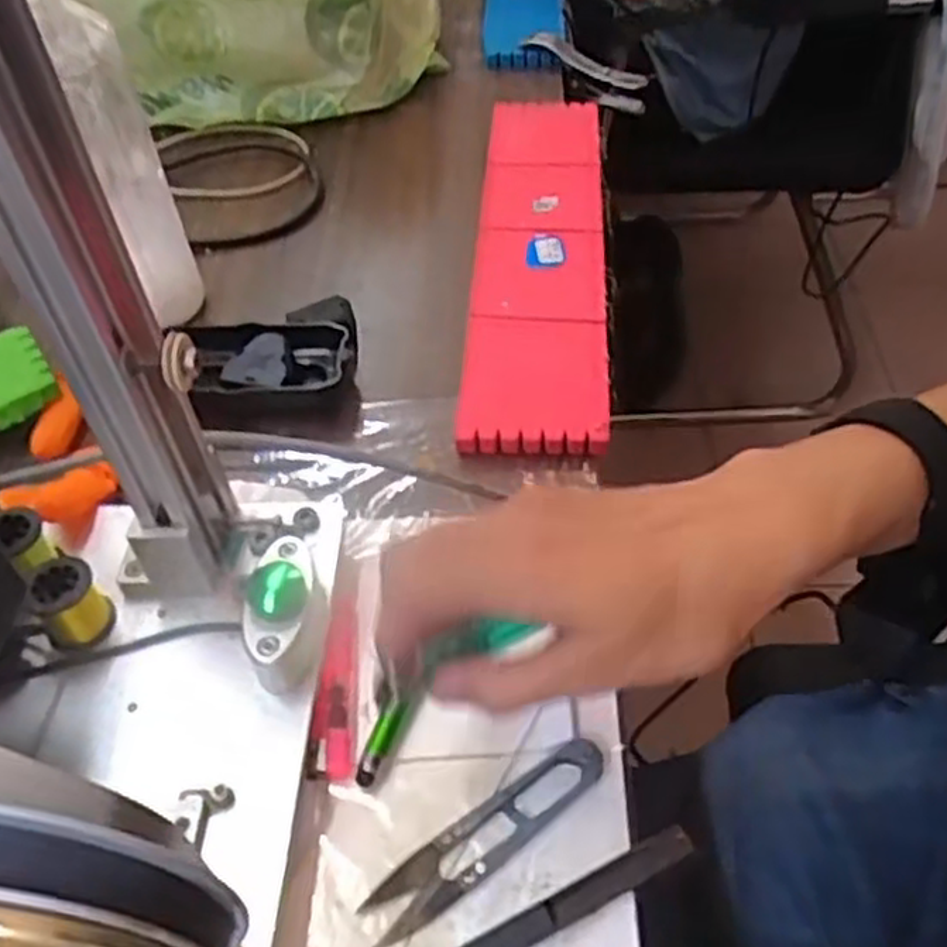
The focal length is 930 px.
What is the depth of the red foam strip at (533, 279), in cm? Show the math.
Endpoints: (533, 101), (533, 456)
Real size ≈ 23.1 cm
Size in pixels = 456 - 101 = 355 px
Distance from the camera = focal length × real size / size in pixels = 930 × 23.1 / 355 = 60.5 cm
